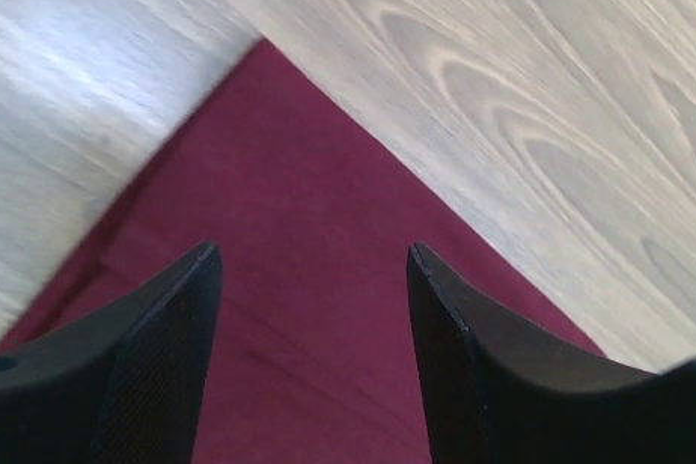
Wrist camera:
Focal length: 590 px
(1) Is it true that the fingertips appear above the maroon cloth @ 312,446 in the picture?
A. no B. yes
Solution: B.
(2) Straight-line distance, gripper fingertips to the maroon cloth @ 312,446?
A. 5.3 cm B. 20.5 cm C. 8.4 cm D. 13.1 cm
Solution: D.
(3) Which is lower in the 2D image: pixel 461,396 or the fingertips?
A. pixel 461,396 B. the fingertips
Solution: A.
